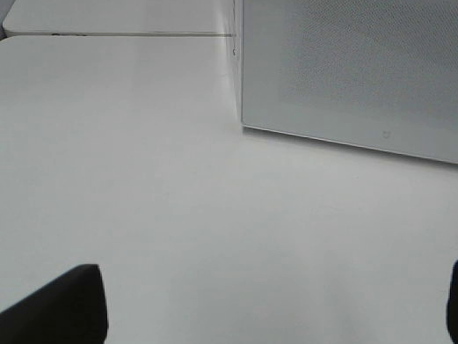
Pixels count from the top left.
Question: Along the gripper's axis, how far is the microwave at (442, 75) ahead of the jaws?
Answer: 0.342 m more.

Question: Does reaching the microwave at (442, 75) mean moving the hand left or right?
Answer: Pretty sure it's right.

